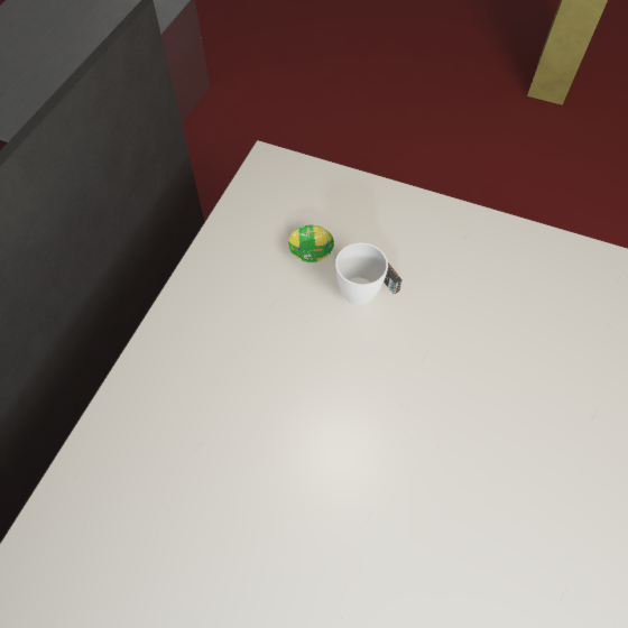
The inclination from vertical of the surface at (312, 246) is 90°.
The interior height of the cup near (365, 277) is 3.1 inches.
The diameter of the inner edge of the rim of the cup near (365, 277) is 3.2 inches.
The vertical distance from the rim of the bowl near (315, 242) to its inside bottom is 0.8 inches.
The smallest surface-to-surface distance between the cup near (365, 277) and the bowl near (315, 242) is 1.7 inches.
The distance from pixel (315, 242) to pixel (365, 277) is 4.6 inches.
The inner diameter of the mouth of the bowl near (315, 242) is 3.2 inches.
